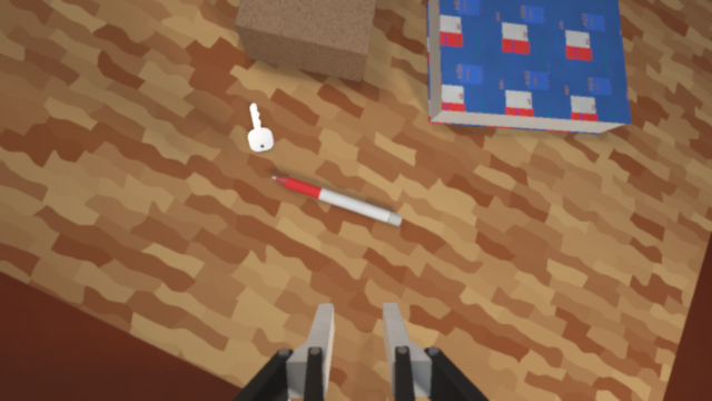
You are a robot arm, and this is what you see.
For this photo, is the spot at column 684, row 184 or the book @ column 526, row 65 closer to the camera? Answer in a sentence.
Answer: I'd say the book @ column 526, row 65.
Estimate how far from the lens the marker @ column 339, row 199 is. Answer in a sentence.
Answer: The depth is 27.6 cm.
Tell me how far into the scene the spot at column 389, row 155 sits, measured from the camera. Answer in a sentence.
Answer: The depth is 30.0 cm.
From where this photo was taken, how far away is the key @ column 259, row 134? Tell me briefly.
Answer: Close to 28.0 cm.
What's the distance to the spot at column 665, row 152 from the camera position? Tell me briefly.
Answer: Roughly 35.1 cm from the viewpoint.
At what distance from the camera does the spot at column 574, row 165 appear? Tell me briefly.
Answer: Looks like 33.0 cm.
